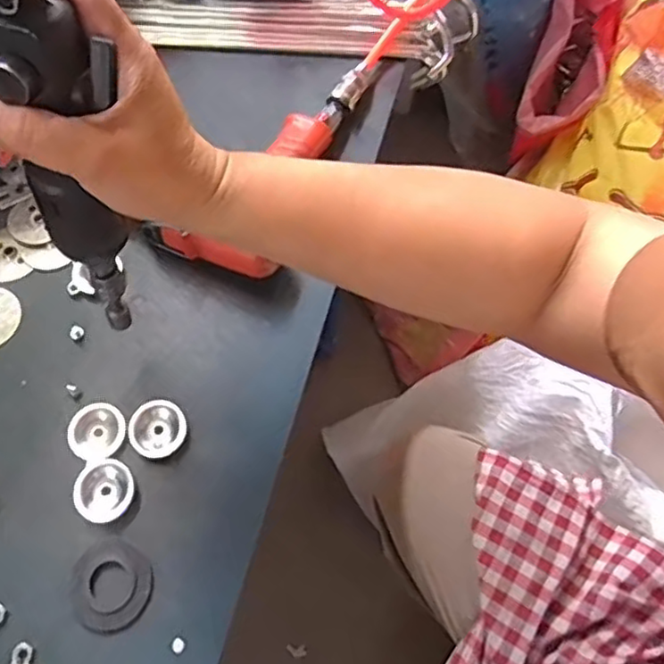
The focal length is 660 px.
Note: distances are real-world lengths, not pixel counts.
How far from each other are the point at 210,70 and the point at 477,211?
0.332 meters

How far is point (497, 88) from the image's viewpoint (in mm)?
1015

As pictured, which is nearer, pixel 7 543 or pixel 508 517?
pixel 7 543

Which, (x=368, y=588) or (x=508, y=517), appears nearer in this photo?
(x=508, y=517)

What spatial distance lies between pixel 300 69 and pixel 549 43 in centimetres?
53.3

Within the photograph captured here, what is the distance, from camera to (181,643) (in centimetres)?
37.0

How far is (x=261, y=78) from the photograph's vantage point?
0.544m

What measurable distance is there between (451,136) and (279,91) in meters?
0.706

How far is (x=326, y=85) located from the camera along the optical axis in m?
0.534

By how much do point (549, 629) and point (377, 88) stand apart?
43.2cm

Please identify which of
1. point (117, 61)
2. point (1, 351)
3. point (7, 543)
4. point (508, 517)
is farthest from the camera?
point (508, 517)

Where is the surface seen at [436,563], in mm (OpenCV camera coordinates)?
(82, 185, 574)

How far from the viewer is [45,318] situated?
43.7cm

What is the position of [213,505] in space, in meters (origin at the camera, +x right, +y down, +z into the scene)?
(-0.072, 0.101, 0.401)

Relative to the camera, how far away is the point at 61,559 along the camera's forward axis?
378 mm

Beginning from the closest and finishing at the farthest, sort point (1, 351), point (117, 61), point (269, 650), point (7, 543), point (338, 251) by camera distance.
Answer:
point (117, 61) < point (338, 251) < point (7, 543) < point (1, 351) < point (269, 650)

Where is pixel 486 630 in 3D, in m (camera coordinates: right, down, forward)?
(0.109, 0.212, 0.520)

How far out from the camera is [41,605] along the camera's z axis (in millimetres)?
368

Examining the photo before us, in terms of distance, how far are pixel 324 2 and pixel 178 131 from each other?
1.210ft

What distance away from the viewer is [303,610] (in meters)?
0.902

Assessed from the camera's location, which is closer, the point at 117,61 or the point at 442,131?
the point at 117,61

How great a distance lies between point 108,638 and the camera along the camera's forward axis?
1.198 feet

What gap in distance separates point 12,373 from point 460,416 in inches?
19.29
